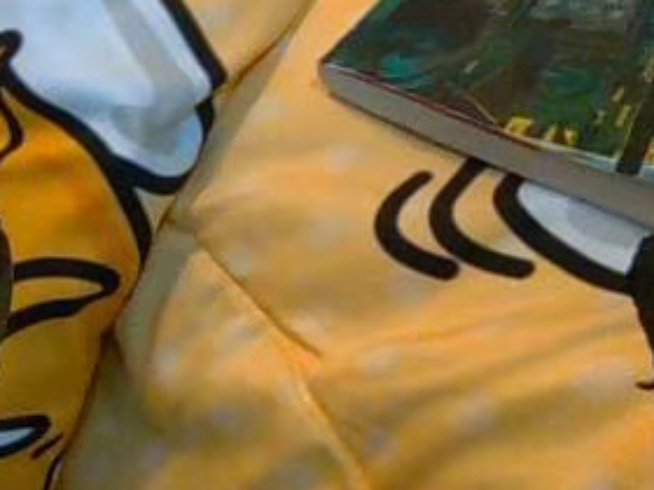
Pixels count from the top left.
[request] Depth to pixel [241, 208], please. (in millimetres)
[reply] 287 mm from the camera.
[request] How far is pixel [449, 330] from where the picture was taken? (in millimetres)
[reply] It's about 246 mm away.
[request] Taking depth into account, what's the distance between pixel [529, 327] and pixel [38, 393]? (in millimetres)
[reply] About 149 mm.
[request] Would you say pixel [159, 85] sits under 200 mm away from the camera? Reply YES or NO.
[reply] NO
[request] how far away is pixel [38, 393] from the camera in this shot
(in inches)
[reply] Approximately 11.4 in.
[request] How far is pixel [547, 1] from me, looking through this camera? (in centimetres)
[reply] Close to 27.8 cm.
